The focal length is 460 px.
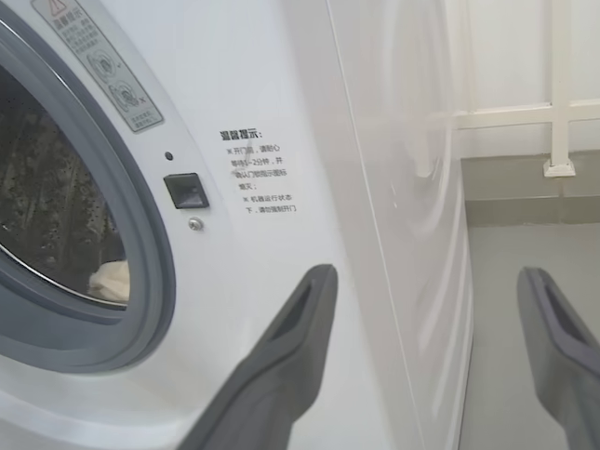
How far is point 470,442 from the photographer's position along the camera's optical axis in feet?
1.918

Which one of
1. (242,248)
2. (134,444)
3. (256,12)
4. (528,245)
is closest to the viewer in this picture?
(256,12)

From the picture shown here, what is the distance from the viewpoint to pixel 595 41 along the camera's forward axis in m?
0.914

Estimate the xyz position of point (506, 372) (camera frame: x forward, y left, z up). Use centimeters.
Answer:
(66.7, -32.5, -23.8)

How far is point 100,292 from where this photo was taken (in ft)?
1.835

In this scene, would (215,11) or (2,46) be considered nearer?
(215,11)

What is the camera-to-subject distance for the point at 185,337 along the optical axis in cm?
37.7

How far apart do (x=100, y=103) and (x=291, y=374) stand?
0.257m

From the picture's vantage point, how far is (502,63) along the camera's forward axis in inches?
40.52

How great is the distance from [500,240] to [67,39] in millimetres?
945

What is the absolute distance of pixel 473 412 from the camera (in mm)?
626

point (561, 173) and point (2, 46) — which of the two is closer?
point (2, 46)

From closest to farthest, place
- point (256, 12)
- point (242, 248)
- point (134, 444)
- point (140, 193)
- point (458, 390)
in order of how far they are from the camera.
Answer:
point (256, 12) < point (242, 248) < point (140, 193) < point (134, 444) < point (458, 390)

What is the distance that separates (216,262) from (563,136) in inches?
39.91

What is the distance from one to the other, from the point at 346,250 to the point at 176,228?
122 millimetres

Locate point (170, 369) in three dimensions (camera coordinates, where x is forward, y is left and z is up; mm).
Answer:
(407, 104, -120)

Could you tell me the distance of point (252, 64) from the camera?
22.1cm

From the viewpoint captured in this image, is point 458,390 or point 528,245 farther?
point 528,245

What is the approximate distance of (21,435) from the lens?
1.737 feet

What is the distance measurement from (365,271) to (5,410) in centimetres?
44.2

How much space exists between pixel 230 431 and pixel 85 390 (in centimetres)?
46.4

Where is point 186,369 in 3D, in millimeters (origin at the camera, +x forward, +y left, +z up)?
(397, 90, -118)

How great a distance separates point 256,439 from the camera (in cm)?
6.9
